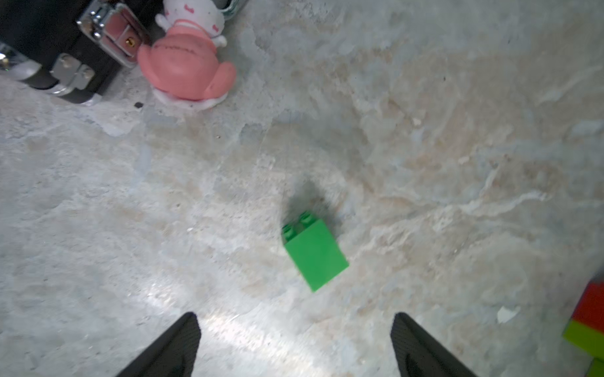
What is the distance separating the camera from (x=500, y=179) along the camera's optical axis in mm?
209

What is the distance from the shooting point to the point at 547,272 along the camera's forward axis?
0.719ft

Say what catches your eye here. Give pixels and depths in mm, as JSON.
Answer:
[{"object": "green brick", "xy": [314, 255], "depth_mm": 152}]

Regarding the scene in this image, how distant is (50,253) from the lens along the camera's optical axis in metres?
0.155

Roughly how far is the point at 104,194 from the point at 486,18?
34.2 centimetres

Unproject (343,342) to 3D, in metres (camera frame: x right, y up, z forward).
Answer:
(0.035, -0.125, 0.190)

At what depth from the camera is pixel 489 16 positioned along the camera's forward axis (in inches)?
7.96

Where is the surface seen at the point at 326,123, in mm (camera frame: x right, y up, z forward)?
(19, 50, 183)

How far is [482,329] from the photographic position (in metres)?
0.210

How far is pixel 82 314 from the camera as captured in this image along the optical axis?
0.159 metres

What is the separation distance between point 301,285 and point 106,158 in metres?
0.175

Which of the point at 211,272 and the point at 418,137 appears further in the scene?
the point at 418,137

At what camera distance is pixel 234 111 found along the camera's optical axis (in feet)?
0.565

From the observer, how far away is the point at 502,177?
0.686ft

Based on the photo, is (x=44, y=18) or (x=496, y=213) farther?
(x=496, y=213)

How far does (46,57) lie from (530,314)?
0.405 m

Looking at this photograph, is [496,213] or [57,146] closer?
[57,146]

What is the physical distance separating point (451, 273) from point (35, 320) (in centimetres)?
33.7
